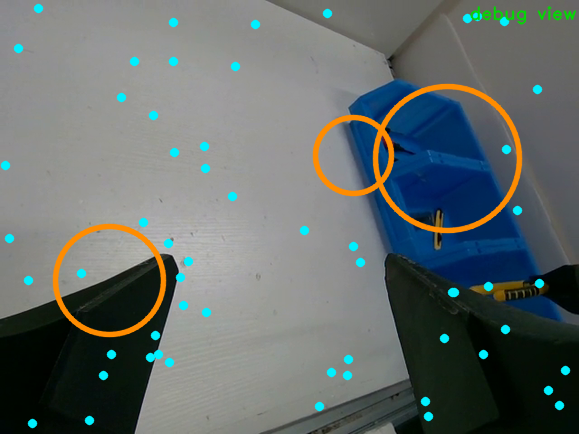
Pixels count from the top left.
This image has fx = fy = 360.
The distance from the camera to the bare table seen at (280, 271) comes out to 44 cm.
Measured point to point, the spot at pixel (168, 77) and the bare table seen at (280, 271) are 29 cm apart.
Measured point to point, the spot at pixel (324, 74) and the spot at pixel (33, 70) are 47 cm apart.
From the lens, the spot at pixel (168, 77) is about 46 cm away.
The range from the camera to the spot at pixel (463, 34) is 77 cm.
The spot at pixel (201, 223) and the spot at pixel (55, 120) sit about 18 cm from each other.
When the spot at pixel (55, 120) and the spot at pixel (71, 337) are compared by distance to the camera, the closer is the spot at pixel (71, 337).
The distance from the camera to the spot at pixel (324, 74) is 68 cm.
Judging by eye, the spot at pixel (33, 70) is 37 cm from the camera.
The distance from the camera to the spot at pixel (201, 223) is 41 cm.
